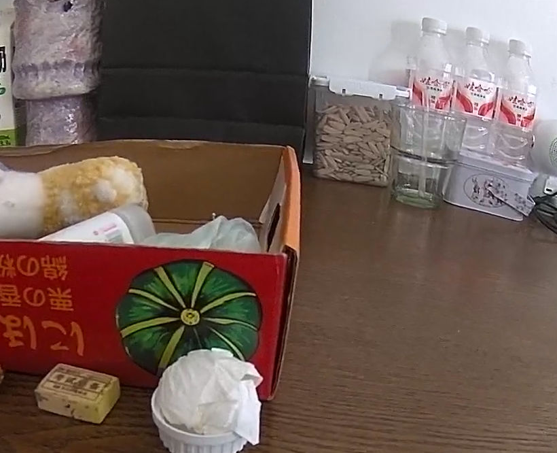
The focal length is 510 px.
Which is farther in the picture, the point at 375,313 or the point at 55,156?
the point at 55,156

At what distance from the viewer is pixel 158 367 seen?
0.207 meters

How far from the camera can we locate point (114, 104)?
612mm

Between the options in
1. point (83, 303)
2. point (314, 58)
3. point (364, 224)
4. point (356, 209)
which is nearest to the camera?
point (83, 303)

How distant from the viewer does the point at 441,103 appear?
62.8 cm

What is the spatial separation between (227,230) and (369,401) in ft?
0.345

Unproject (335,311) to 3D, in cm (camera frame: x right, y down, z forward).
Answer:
(3.5, 5.1, 30.6)

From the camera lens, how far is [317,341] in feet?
0.883

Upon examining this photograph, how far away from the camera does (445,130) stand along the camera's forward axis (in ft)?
1.905

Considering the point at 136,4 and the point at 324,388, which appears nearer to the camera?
the point at 324,388

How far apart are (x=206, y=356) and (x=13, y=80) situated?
23.92 inches

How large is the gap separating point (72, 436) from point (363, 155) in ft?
1.646

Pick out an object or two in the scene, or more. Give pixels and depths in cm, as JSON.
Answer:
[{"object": "brown wood-grain table", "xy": [461, 374], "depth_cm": 25.3}, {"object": "white plastic bottle", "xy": [104, 228], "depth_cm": 24.2}, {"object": "printed label", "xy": [77, 392], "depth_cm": 19.0}, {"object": "black paper bag", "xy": [206, 34], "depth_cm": 58.3}]

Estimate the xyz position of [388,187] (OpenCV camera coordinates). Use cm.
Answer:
(13.7, -5.2, 62.5)

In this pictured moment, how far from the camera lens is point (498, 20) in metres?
0.634

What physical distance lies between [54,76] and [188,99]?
182mm

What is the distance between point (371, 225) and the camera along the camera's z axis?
0.473 m

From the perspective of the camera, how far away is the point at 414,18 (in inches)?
25.68
